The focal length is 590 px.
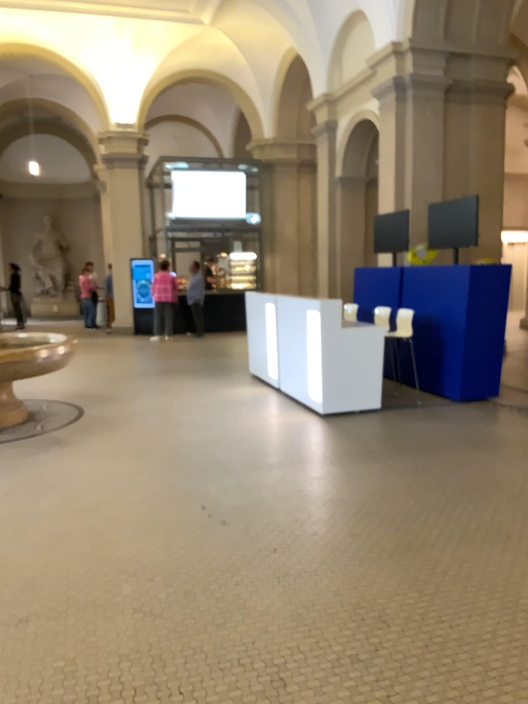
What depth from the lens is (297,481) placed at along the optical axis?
4066mm

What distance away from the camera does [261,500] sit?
3.74 meters

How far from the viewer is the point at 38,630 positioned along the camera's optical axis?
2436 millimetres

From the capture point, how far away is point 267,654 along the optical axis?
2.24 meters

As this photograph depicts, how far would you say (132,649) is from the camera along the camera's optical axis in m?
2.29

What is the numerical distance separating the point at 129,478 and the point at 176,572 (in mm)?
1415

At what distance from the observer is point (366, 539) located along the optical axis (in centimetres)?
317

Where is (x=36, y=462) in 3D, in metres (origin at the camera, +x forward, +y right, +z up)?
(4.59, -1.77, -0.87)

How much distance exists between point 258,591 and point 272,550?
0.40m

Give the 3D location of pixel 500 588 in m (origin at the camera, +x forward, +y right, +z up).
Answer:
(2.66, 1.05, -1.07)

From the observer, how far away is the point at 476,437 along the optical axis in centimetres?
488

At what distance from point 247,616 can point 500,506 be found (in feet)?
6.01

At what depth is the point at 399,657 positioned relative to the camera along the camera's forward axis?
7.23 feet

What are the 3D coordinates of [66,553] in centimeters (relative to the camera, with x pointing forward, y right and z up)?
(311, -104, -106)

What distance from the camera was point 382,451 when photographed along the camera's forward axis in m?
4.66

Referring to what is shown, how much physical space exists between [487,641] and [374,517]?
1.18 metres
